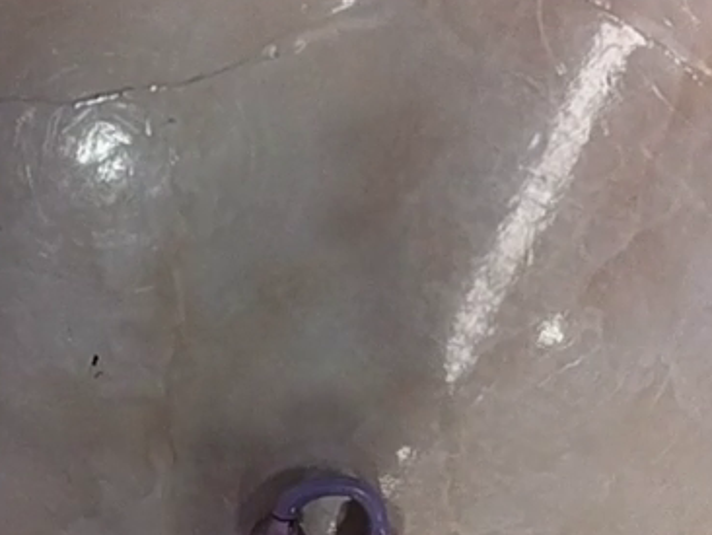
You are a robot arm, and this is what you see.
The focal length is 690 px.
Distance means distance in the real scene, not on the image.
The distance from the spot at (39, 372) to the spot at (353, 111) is 2.7in.
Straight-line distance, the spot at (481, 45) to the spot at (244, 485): 3.3in.
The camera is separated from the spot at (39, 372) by 4.3in.
